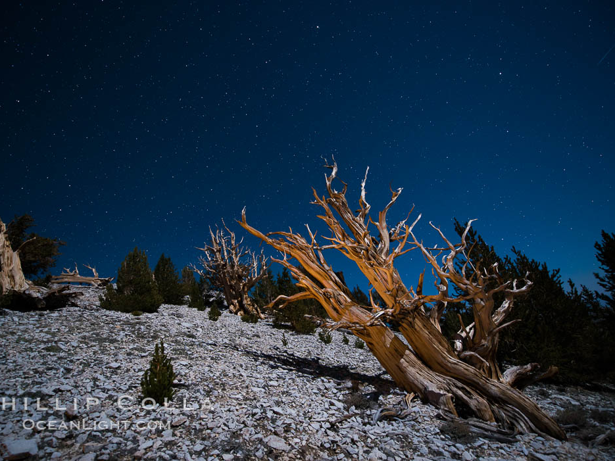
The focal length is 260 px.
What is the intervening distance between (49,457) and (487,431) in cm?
563

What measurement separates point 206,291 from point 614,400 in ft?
77.7

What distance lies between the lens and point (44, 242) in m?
14.0

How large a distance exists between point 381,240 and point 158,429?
561cm

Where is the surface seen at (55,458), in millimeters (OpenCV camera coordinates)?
(-2544, 2317, 2522)

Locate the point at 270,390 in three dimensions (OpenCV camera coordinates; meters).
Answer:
(-0.70, 3.01, 4.85)

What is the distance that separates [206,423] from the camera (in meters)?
3.43

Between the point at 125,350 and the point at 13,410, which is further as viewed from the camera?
the point at 125,350

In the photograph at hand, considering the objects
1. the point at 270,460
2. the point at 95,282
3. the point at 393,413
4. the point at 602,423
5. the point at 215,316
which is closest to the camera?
the point at 270,460

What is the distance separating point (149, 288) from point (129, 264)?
4.60 metres

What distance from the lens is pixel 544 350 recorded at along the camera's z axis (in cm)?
818

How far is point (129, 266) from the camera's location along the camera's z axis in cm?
1522

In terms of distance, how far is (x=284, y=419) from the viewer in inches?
150

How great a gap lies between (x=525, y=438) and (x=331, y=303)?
12.6 ft

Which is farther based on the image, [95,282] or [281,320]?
[95,282]

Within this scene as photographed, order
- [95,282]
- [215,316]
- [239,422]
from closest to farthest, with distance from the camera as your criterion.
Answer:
[239,422], [215,316], [95,282]

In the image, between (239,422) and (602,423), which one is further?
(602,423)

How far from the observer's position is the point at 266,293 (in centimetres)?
2191

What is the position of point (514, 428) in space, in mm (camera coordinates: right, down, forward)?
(3351, 3253, 4409)

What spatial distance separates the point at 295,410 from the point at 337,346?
649 centimetres

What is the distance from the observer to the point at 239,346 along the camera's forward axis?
7846 millimetres

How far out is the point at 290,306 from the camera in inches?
507

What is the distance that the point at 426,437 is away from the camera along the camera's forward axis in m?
3.78
